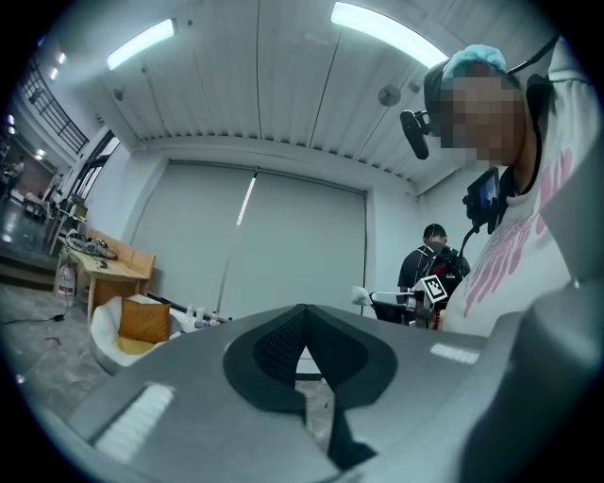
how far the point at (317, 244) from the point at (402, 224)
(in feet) That's roughly 4.5 feet.
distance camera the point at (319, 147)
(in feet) About 6.3 feet.
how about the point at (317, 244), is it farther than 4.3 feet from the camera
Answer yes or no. yes
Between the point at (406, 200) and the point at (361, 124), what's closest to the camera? The point at (361, 124), I think.
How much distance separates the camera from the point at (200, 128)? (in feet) The point at (200, 128) sits about 5.3 feet away.
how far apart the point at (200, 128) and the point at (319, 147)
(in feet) Somewhere around 6.3 feet.
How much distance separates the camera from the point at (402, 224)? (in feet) I'd say 6.3 feet.
